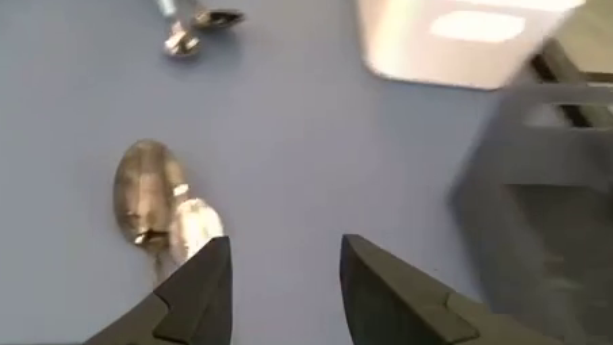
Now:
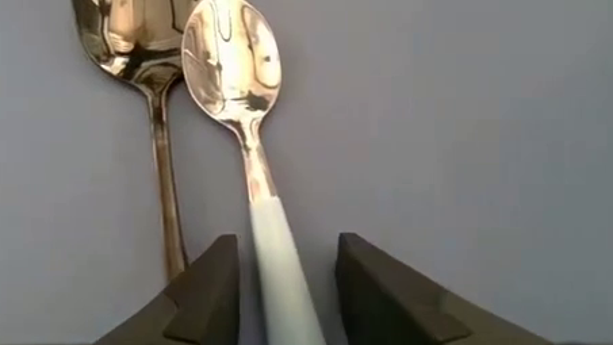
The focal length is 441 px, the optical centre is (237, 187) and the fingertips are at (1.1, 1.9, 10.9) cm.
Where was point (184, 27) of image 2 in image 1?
[173, 217]
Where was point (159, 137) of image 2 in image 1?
[154, 284]
